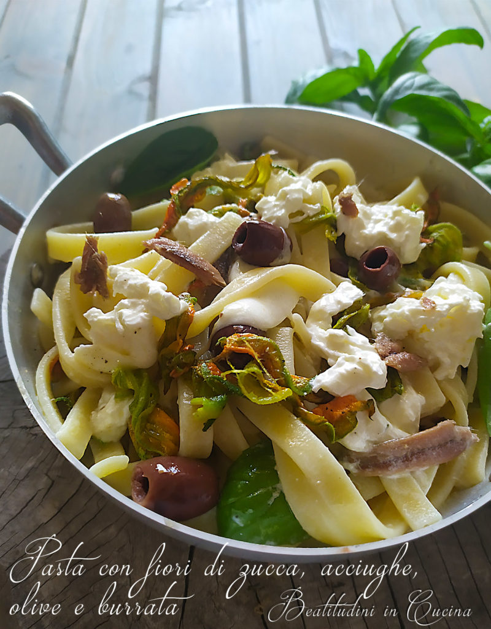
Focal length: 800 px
Is the brown anchovy strip at (412, 451) nearer the camera than the basil leaf at (428, 104), or is it the reverse?
=> brown anchovy strip
distance from camera to the white burrata cheese at (436, 324) in mm? Just the number.
=> 255
What's the minimum gripper opening that fits around the purple olive at (175, 487) in mm? Just the number.
=> 18
Ignore everything else; how wide is the brown anchovy strip at (412, 451) in mm? Just the number.
=> 10
How far is the purple olive at (175, 487) from me, looking through this camera in mm? Just the number.
=> 231
